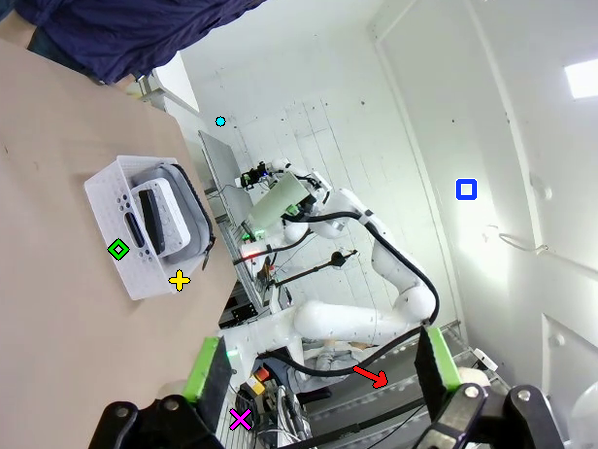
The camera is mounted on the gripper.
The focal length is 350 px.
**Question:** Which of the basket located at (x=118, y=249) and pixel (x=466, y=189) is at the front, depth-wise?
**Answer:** The basket located at (x=118, y=249)

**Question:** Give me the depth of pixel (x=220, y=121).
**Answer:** 3.35 m

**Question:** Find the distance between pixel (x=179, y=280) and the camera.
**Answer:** 0.52 m

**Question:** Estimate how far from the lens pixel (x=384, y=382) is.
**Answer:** 3.21 m

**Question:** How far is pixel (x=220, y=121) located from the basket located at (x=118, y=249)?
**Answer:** 3.11 m

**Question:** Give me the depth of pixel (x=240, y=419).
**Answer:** 1.03 m

